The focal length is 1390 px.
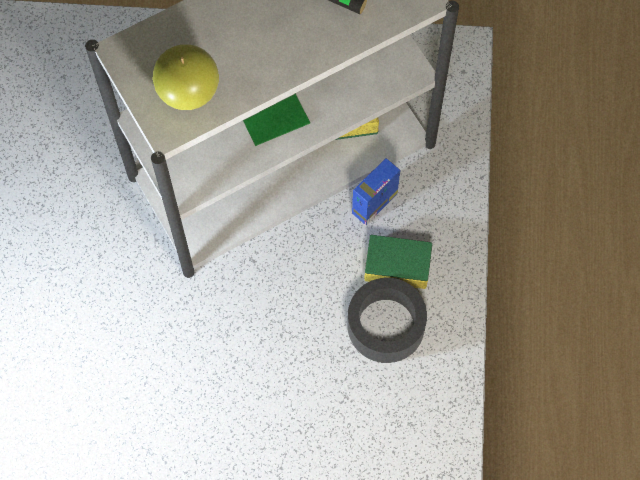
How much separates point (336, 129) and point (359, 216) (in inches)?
7.68

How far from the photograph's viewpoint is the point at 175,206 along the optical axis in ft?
5.637

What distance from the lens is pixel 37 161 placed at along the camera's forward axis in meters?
2.017

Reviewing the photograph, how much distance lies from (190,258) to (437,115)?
394mm

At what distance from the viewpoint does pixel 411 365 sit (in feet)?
6.243

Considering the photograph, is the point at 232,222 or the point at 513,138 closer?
the point at 232,222

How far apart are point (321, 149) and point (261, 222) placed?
0.142 m

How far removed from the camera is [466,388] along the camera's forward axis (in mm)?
1891

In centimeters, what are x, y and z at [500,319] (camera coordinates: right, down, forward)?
(35.9, 15.8, 276.3)

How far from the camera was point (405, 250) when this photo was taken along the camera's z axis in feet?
6.309

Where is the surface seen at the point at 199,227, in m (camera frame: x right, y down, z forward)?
(-0.170, -0.018, 1.962)

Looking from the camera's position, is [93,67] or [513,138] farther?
[513,138]

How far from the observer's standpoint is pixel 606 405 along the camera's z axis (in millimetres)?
2698

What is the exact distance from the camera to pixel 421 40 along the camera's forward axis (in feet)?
6.847

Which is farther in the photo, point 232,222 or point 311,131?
point 232,222

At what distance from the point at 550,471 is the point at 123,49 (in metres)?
1.382

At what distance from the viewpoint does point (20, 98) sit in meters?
2.054
